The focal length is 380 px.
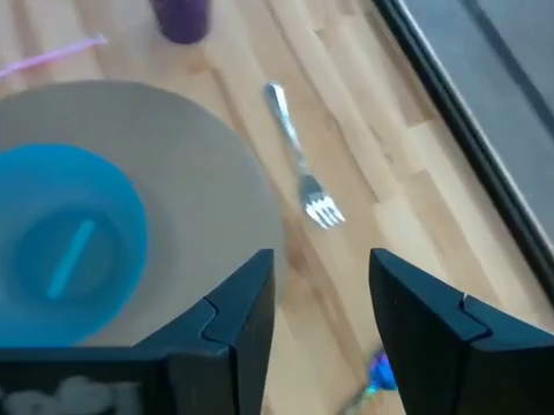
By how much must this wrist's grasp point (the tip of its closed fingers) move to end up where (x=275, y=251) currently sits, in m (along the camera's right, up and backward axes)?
(-0.017, -0.027, -0.273)

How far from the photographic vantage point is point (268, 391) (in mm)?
346

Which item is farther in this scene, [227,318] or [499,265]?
[499,265]

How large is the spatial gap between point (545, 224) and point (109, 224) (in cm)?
156.6

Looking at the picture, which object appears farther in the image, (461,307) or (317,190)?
(317,190)

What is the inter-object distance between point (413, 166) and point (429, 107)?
0.085 m

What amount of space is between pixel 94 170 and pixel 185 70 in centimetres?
16.8

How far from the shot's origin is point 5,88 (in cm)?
40.9

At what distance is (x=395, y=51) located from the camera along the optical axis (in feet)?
1.547

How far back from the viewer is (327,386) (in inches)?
13.83

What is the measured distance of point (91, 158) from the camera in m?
0.329

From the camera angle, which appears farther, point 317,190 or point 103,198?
point 317,190

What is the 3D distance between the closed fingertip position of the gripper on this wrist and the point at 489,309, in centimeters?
4.8

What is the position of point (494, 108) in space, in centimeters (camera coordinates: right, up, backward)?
(90.0, 40.8, -150.1)

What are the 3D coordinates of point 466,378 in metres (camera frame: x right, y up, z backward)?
(0.030, -0.027, -0.058)

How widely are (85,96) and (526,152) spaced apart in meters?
1.610

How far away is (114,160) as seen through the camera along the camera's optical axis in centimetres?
39.6

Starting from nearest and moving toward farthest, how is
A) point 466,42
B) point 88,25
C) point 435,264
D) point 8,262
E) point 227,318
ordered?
point 227,318, point 8,262, point 435,264, point 88,25, point 466,42

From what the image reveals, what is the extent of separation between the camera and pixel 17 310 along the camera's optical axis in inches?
13.16

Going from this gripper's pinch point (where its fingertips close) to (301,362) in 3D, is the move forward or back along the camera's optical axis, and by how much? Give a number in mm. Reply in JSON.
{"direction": "forward", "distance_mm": 247}

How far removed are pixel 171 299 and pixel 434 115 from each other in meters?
0.364

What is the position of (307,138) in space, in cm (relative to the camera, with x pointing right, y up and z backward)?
(3.5, 7.8, -42.5)

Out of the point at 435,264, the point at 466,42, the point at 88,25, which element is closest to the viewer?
the point at 435,264

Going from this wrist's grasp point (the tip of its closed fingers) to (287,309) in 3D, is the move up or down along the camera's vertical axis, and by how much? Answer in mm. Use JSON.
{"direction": "down", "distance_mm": 82}

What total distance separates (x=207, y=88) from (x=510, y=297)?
408mm

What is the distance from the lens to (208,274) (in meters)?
0.371

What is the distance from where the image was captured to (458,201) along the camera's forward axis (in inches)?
16.50
